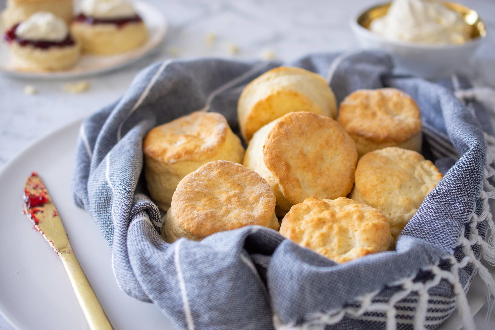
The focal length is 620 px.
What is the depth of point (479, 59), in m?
0.609
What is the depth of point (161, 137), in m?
0.394
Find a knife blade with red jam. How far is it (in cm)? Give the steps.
Location: (44, 213)
Opposite edges: (28, 178), (62, 250)
Size in the image = sqrt((62 - 28)^2 + (250 - 178)^2) = 80 px
Physical size ≈ 4.9 cm
Distance from the camera = focal length * physical size / size in the image = 620 * 4.9 / 80 = 38.0 cm
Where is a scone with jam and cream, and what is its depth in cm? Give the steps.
Location: (42, 43)
Opposite edges: (4, 38), (80, 49)
Size in the image = sqrt((80 - 4)^2 + (49 - 38)^2) = 77 px
Physical size ≈ 7.2 cm
Distance from the camera = focal length * physical size / size in the image = 620 * 7.2 / 77 = 58.0 cm
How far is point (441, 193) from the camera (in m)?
0.333
